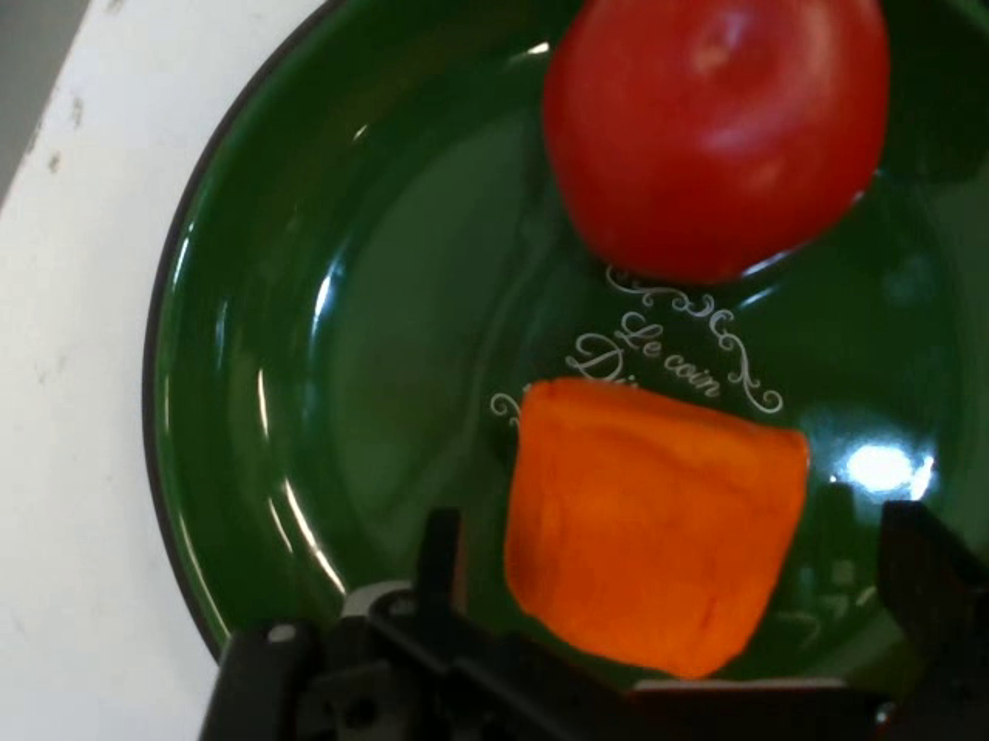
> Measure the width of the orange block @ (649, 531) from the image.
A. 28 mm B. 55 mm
B
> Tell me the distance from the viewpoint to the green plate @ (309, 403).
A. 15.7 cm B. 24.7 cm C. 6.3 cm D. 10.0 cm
B
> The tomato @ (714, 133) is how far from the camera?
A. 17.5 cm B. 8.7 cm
A
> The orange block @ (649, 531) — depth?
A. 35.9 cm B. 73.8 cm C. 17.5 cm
C
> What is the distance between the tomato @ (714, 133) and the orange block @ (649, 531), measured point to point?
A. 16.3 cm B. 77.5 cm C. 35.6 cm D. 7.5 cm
D
